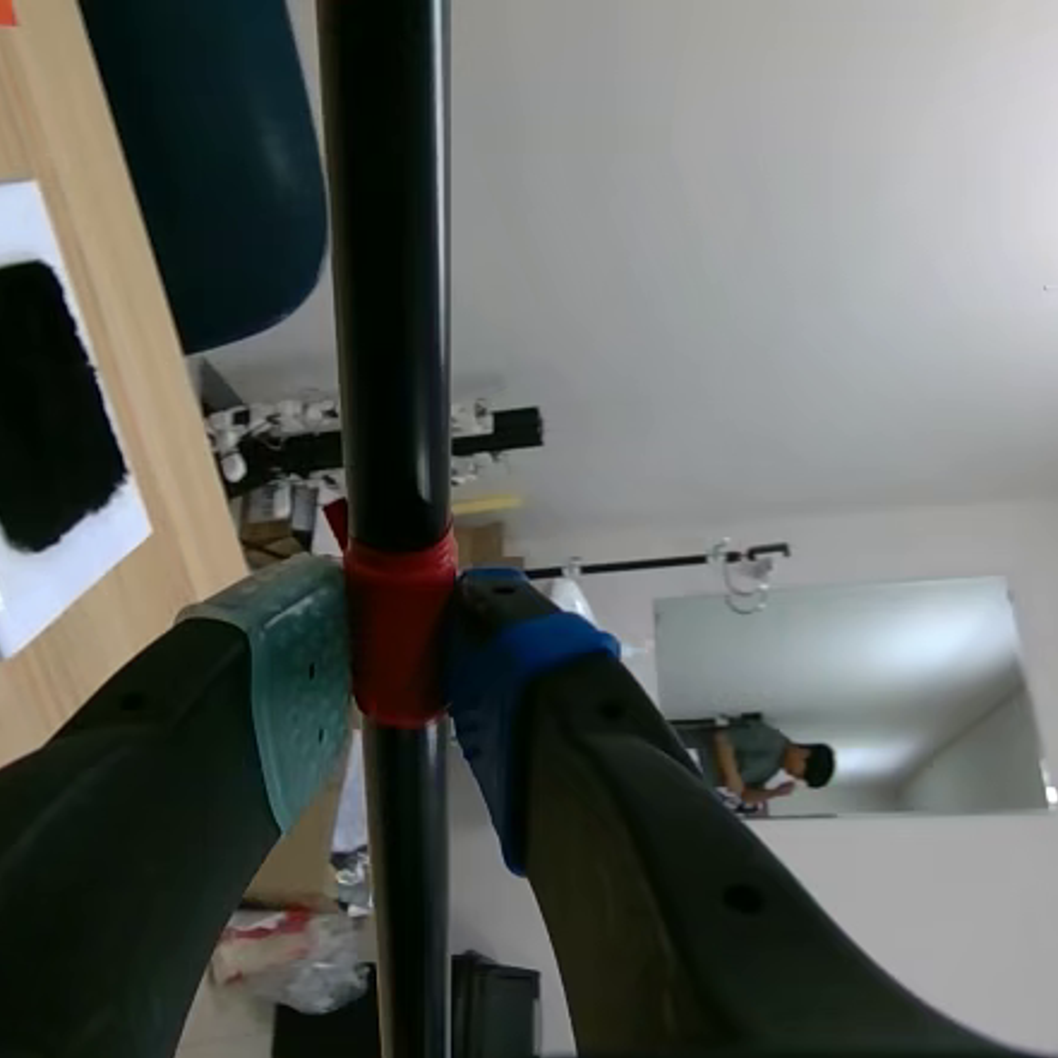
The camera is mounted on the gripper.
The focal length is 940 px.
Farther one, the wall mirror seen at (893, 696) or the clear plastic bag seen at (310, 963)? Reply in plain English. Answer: Of the pair the wall mirror seen at (893, 696) and the clear plastic bag seen at (310, 963), the one farther out is the wall mirror.
